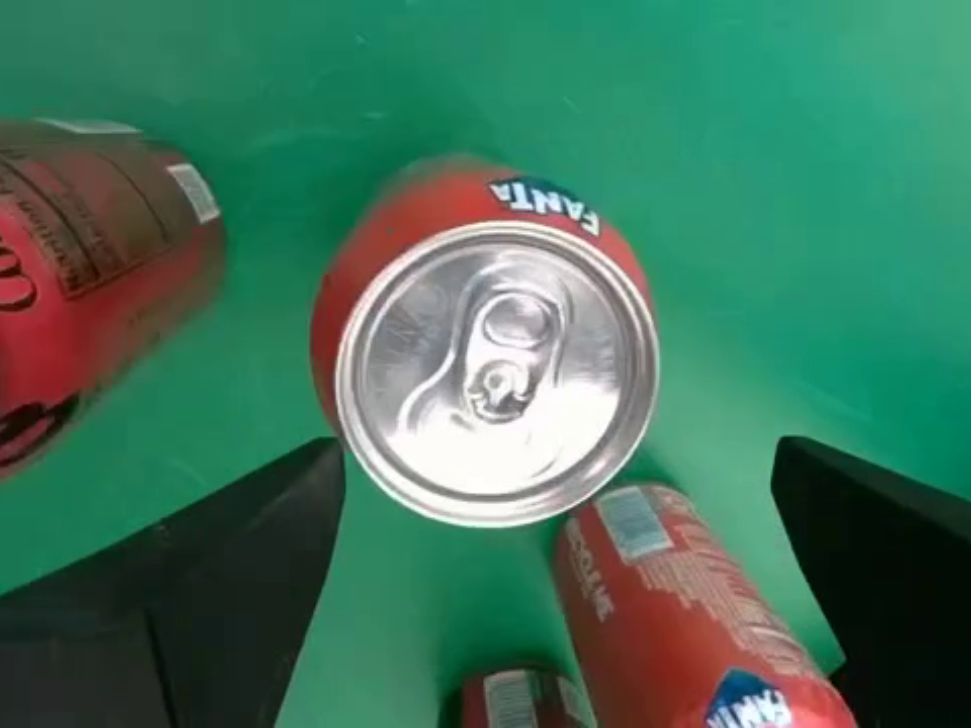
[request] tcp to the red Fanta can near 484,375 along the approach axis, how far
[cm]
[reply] 0.7 centimetres
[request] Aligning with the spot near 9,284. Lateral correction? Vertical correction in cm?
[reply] left 8.9 centimetres / up 3.1 centimetres
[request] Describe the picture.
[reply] Several red drink cans, some marked Fanta, sit on a green surface, with one upright in the middle and two black gripper fingers at the lower edges.
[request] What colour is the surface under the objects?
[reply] The surface is green.
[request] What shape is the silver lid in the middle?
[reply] The silver lid is round.
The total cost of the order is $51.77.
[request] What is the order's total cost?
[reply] $51.77
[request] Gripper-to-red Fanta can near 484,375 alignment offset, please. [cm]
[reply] left 1.5 centimetres / up 1.4 centimetres
